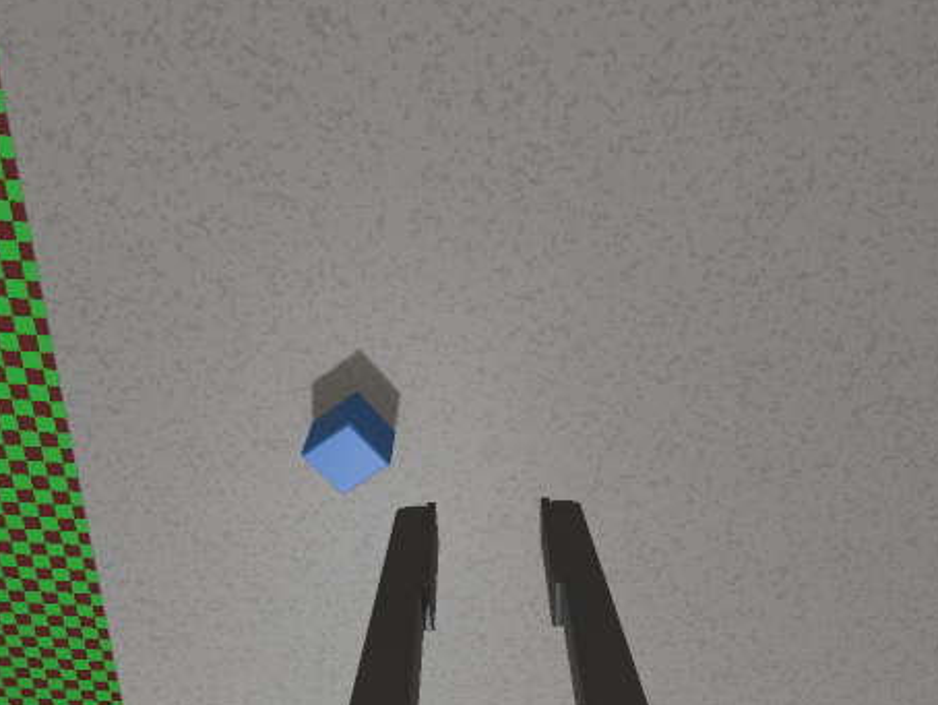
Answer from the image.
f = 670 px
Operator: Is the fingertip distance to the cube shorter than 100 millimeters?
Robot: no
Operator: how should u move the fingers to reach the surface at (344, 131) (side, height, depth)
Answer in mm. Number only. Positive means left and up and forward.
Robot: [58, 41, 206]
Operator: State the lateral offset of the surface at (186, 445) with respect to the gripper tips. Answer in mm. Number only. Positive means left.
Robot: 155
Operator: Estimate how much forward motion is left before the fingertips come level with the surface at (186, 445). Answer in mm. Number only.
Robot: 206
